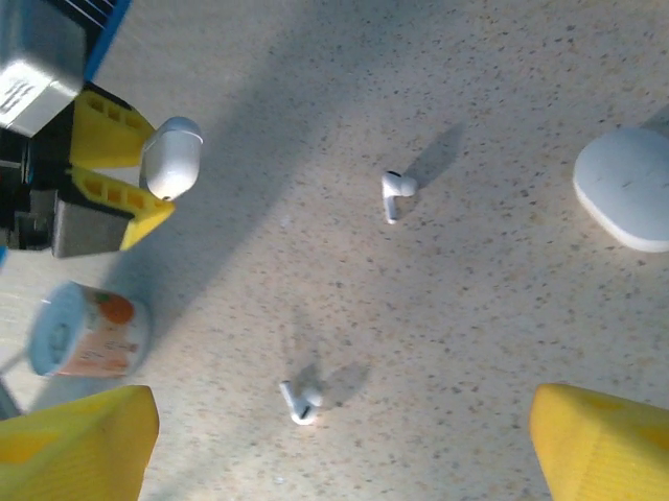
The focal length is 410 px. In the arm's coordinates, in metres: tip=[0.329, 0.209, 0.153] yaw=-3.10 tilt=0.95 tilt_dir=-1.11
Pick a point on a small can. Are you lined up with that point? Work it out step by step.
Small can: pixel (89, 329)
Where the gripper would land, going straight down: (481, 410)
Gap right in the picture ≈ -0.269 m
Gap up in the picture ≈ 0.060 m
Picture right, in the arm's axes = (cos(yaw), sin(yaw)) = (cos(-3.10), sin(-3.10)) = (-0.999, -0.042)
Picture up, in the arm's axes = (-sin(yaw), cos(yaw)) = (0.042, -0.999)
Move = gap right × picture right + gap up × picture up = -0.269 × (-0.999, -0.042) + 0.060 × (0.042, -0.999) = (0.271, -0.049) m
Goal = tip + move = (0.329, 0.209) + (0.271, -0.049) = (0.600, 0.160) m
Distance to move = √(0.271² + (-0.049)²) = 0.275 m
Lined up (within 0.02 m)? 0.275 ≥ 0.02, so no
